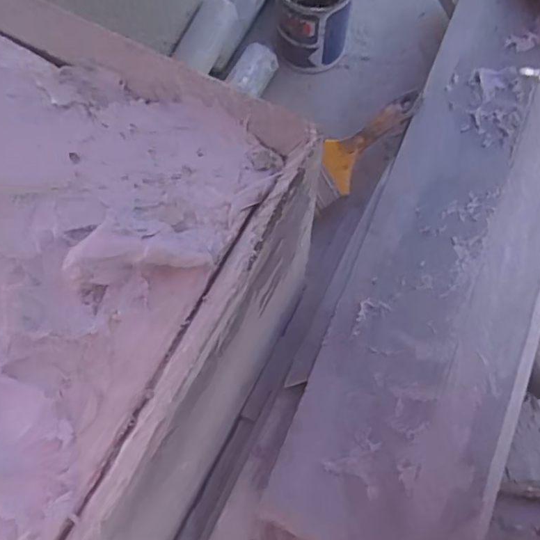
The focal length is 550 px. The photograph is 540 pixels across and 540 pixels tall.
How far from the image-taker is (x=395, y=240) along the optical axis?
0.58 m

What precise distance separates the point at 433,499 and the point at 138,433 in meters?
0.36

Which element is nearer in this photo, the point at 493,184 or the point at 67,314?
the point at 67,314

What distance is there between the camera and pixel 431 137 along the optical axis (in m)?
0.62

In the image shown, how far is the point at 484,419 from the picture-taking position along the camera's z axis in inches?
21.43

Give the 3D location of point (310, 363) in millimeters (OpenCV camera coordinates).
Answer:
(43, 98, 571)

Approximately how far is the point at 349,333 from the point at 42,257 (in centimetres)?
33.9

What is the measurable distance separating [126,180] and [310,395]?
12.51 inches

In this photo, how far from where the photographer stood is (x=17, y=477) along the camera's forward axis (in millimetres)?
266

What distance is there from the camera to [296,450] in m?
0.53

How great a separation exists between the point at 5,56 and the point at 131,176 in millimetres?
121

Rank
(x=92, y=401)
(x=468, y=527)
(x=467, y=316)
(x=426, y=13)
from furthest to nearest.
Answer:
(x=426, y=13), (x=467, y=316), (x=468, y=527), (x=92, y=401)

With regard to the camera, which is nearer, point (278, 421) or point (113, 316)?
point (113, 316)

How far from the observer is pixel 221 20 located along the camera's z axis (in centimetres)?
75.2

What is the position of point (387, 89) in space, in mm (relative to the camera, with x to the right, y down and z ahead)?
(172, -265, 793)

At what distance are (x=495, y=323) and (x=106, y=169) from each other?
43.4cm

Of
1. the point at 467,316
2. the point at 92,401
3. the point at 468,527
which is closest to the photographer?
the point at 92,401

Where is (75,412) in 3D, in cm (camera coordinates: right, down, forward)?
(-9.7, 7.1, 27.7)

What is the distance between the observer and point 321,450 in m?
0.53

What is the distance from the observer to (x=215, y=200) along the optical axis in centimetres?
31.1

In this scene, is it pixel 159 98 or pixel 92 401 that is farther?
pixel 159 98

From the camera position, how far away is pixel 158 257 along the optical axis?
0.938 ft

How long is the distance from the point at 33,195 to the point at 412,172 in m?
0.42
